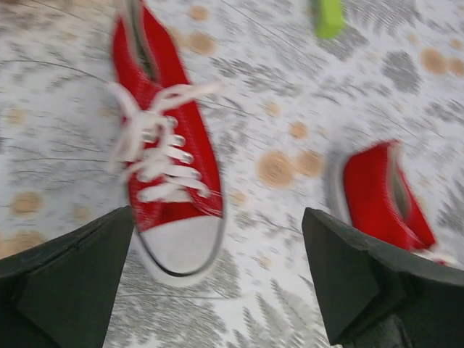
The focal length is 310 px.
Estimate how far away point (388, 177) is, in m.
0.281
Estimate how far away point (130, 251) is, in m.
0.274
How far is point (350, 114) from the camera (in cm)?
36.5
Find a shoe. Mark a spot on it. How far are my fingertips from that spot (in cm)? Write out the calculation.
Where the fingertips would meet: pixel (215, 216), depth ≈ 14.9 cm
Shoe: pixel (162, 148), depth ≈ 24.5 cm
Ahead = object depth - fingertip depth = 24.5 - 14.9 = 9.6 cm
Right of the fingertips ≈ -4.4 cm
Down from the fingertips ≈ -4.1 cm
Distance = sqrt(ahead^2 + right^2 + down^2) = sqrt(9.6^2 + (-4.4)^2 + (-4.1)^2) = 11.3 cm
